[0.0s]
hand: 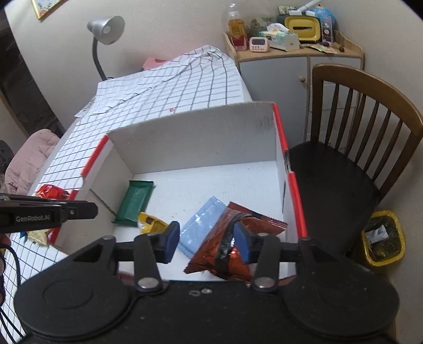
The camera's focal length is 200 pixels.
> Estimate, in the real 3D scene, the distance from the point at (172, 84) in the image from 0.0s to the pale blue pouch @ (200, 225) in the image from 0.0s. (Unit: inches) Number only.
23.5
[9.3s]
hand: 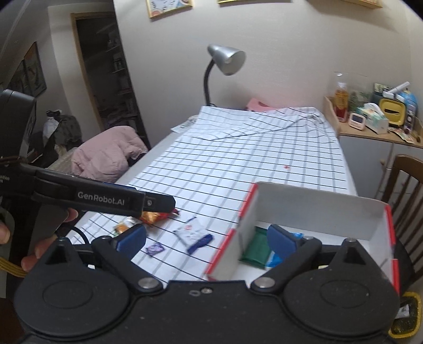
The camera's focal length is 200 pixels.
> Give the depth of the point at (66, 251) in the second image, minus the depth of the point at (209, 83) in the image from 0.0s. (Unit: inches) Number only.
-20.0
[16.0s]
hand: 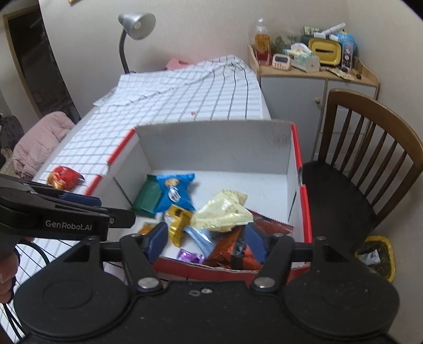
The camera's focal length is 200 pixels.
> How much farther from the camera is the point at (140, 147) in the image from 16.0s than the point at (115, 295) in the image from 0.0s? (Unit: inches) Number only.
12.3
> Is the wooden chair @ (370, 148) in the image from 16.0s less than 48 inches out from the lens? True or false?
true
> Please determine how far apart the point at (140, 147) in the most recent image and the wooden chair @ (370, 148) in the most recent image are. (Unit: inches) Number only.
31.6
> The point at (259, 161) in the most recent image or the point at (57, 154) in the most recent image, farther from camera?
point at (57, 154) in the most recent image
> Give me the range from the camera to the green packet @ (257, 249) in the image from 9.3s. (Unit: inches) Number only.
14.1
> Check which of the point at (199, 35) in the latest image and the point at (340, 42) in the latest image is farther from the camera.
point at (199, 35) in the latest image
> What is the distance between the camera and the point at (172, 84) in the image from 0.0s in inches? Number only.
26.1
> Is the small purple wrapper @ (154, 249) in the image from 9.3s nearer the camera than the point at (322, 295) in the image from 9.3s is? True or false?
false
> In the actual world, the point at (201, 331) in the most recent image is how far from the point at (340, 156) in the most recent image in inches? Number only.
37.0
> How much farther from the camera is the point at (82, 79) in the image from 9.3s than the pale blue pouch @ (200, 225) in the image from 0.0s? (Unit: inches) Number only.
56.9
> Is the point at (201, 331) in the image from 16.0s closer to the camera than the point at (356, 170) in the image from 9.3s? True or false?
true
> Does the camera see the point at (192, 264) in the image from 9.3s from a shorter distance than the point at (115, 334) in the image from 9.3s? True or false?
false
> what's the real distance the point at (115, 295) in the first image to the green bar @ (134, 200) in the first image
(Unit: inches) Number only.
11.2
